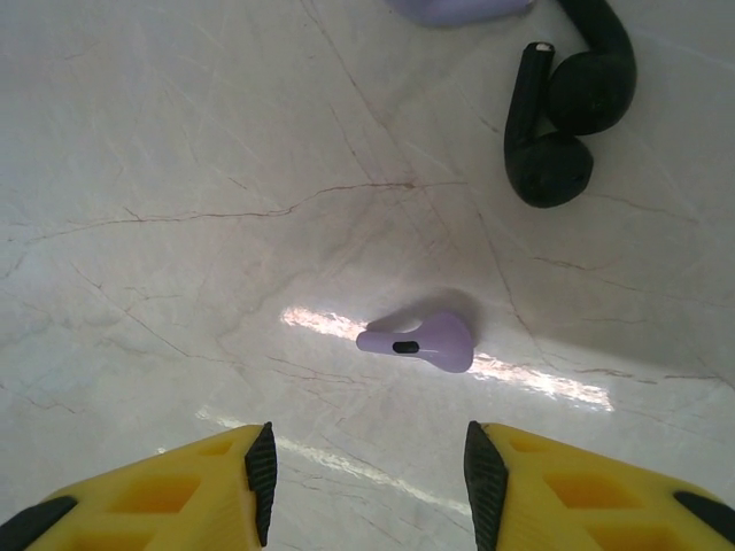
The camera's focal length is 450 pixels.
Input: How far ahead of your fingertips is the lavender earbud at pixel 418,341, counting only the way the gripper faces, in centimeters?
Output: The lavender earbud at pixel 418,341 is 2.6 centimeters ahead.
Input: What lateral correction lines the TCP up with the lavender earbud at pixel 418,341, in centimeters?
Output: For the lavender earbud at pixel 418,341: 1.2 centimeters right.
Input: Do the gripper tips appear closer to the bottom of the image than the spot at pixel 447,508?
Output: No.
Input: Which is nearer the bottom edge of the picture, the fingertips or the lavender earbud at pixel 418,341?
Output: The fingertips are nearer the bottom of the picture than the lavender earbud at pixel 418,341.
